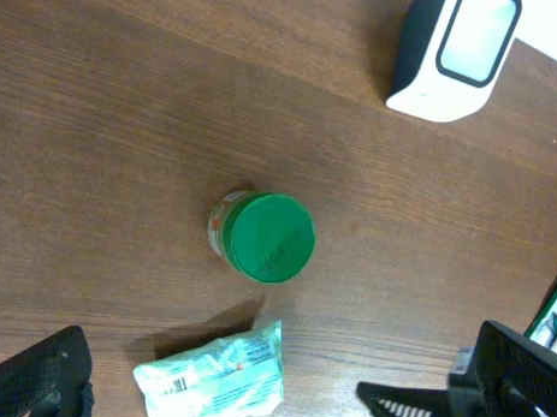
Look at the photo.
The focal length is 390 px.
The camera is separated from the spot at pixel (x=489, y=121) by 46 centimeters.
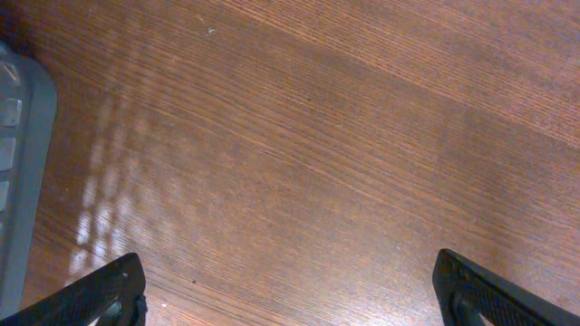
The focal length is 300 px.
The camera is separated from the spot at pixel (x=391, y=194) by 26 centimeters.
